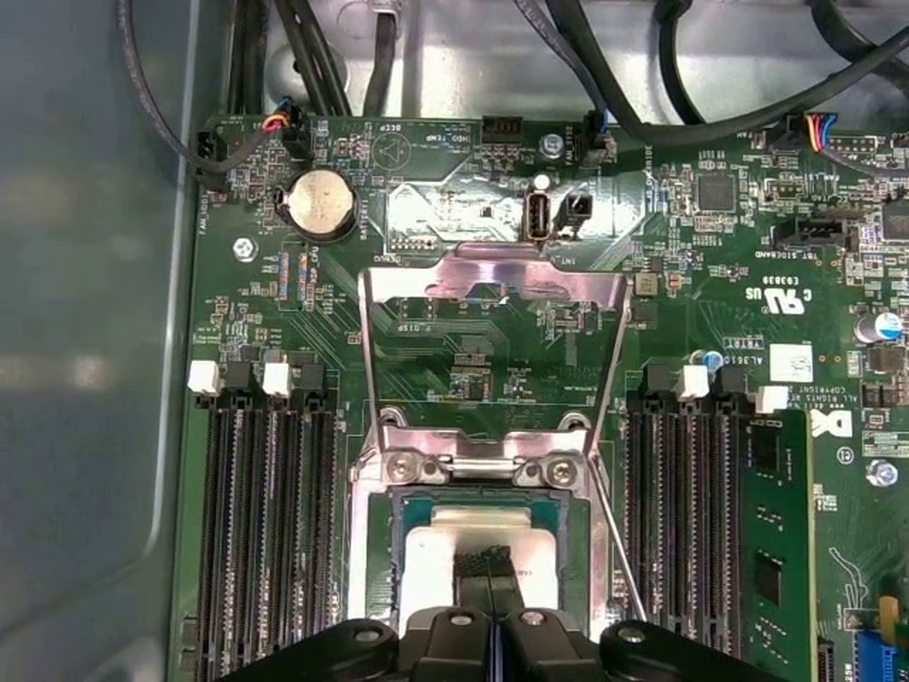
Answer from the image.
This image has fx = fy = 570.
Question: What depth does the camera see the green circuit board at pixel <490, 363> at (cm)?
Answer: approx. 17.1 centimetres

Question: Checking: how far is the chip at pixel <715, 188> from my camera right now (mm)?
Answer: approx. 176 millimetres

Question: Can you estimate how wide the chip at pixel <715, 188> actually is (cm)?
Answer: approx. 1.2 centimetres

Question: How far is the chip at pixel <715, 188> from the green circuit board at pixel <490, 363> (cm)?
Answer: approx. 9.0 centimetres

